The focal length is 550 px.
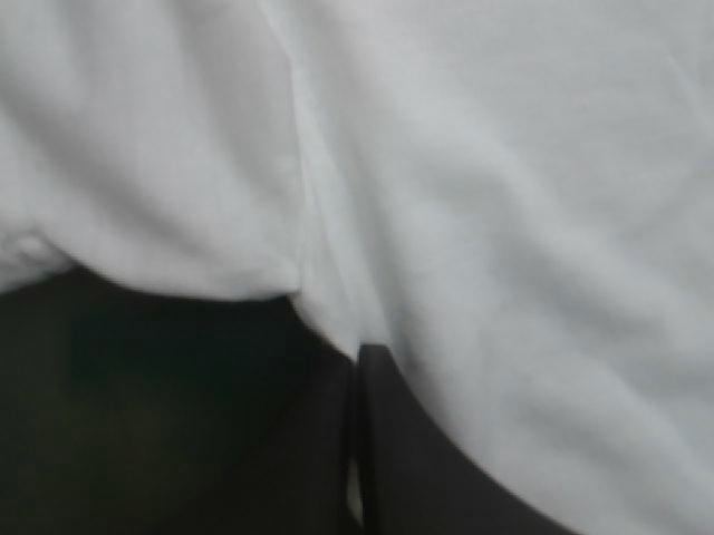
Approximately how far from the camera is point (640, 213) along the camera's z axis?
13.1cm

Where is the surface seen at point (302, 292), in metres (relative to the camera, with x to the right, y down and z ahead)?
(-0.011, 0.011, 0.119)

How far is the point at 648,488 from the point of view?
135mm

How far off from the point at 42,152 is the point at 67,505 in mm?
78

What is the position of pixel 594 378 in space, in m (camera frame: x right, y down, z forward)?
(0.057, 0.033, 0.132)

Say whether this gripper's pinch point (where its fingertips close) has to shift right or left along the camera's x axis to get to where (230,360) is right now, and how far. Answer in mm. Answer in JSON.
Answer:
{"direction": "left", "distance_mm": 29}

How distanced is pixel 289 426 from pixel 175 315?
0.049 metres

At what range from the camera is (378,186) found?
12.1 centimetres

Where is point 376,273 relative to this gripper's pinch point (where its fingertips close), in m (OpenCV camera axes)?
(0.004, -0.024, 0.004)

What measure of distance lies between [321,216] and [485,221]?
0.037 metres

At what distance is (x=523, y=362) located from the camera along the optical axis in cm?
13.0

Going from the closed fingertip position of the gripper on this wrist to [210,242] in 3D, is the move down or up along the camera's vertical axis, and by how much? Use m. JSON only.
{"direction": "up", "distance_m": 0.031}

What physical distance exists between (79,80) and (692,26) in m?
0.135

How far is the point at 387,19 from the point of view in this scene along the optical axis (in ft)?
0.391

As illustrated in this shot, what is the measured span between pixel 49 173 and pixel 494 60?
3.86 inches

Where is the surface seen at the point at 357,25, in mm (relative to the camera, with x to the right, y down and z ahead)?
(1, -46, 118)

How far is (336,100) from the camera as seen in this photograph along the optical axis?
12.0 cm

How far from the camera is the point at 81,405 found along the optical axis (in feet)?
0.399

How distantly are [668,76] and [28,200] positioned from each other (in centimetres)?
14.3

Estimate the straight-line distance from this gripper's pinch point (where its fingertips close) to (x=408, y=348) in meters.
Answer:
0.014

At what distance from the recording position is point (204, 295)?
11.8 cm

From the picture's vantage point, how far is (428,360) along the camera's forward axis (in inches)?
4.91
